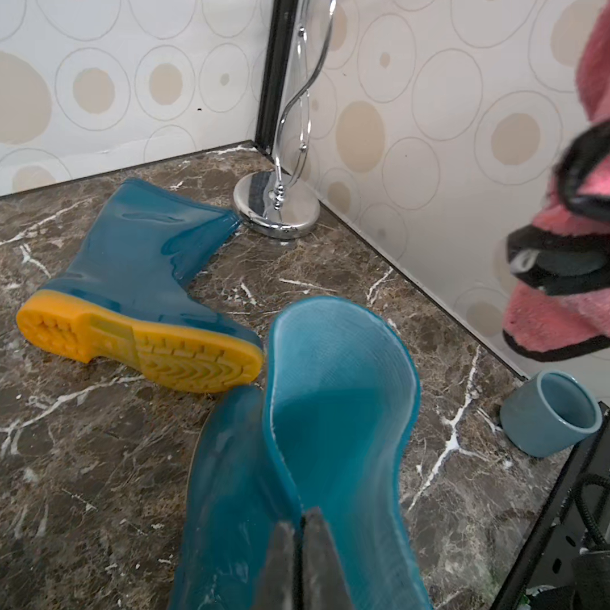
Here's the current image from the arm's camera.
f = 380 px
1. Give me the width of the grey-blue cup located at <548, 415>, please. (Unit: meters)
Just about 0.101 meters.
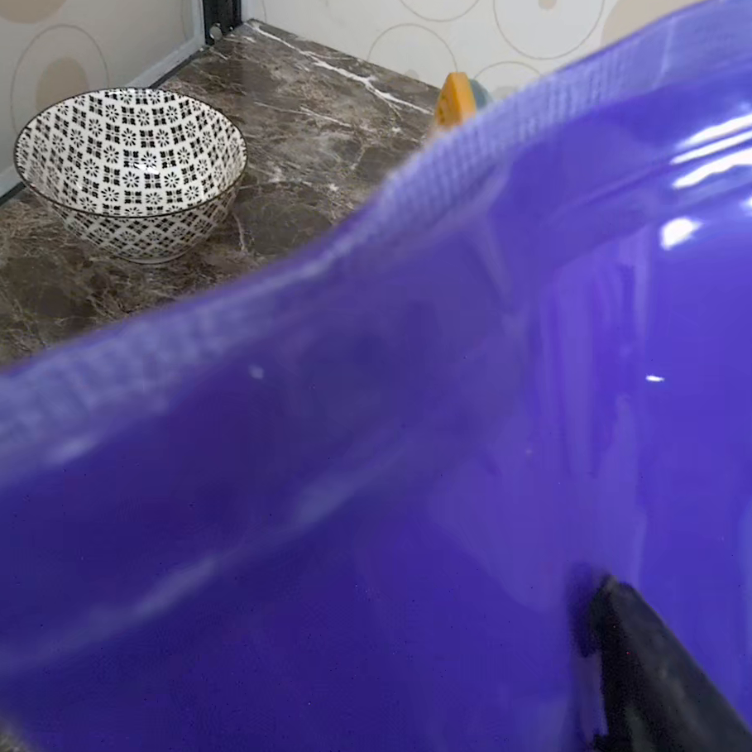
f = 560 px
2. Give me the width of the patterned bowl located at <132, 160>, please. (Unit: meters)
Just about 0.122 meters.
